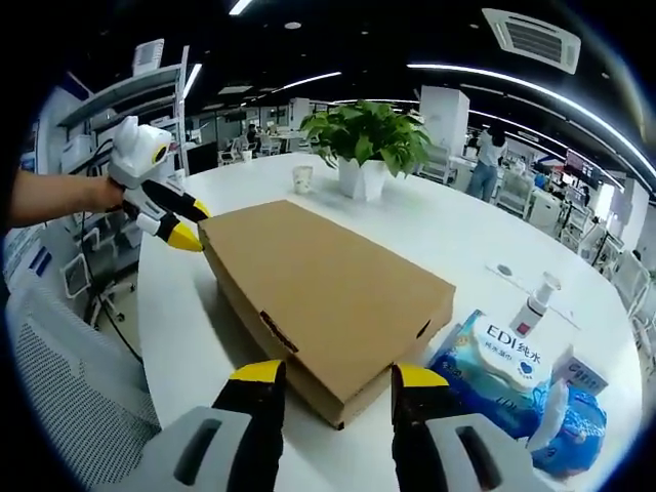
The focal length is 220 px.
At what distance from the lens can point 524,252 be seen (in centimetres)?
44.9

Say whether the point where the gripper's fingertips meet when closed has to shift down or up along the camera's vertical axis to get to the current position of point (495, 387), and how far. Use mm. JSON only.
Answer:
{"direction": "down", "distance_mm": 56}

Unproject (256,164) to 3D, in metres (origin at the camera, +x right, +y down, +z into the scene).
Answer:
(-0.509, -0.613, 1.173)

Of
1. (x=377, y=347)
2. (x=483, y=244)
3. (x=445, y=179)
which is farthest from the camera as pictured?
(x=445, y=179)

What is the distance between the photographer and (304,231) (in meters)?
0.223

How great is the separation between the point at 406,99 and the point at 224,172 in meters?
5.770

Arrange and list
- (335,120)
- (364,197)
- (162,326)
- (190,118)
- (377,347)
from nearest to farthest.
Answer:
(377,347)
(162,326)
(335,120)
(364,197)
(190,118)

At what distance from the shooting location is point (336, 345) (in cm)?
11.3

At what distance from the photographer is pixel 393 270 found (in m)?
0.176

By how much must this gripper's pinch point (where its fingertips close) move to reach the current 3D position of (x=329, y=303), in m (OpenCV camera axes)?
(-0.017, -0.029, 0.012)

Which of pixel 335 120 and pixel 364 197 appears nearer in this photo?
pixel 335 120

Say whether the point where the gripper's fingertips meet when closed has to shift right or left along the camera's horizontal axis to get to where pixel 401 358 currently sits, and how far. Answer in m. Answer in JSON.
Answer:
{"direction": "right", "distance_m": 0.025}

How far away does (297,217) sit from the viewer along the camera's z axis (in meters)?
0.251

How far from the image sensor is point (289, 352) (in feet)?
0.361

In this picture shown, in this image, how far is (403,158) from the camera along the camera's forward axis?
567 mm

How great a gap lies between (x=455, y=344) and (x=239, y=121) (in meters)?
7.196

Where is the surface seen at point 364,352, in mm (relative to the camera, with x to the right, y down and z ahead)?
(14, 48, 111)

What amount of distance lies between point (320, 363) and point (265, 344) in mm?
51

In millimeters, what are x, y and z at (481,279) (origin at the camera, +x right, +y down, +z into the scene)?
(267, 30, 344)

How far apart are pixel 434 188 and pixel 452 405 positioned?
3.189 feet

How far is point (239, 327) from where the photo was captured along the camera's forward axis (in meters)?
0.244

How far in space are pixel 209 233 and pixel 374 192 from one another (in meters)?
0.532

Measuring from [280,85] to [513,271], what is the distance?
268.52 inches

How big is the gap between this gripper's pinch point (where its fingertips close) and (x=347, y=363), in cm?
2.5

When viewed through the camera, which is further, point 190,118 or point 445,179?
point 190,118

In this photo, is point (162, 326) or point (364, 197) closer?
point (162, 326)

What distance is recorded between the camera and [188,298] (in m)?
0.272
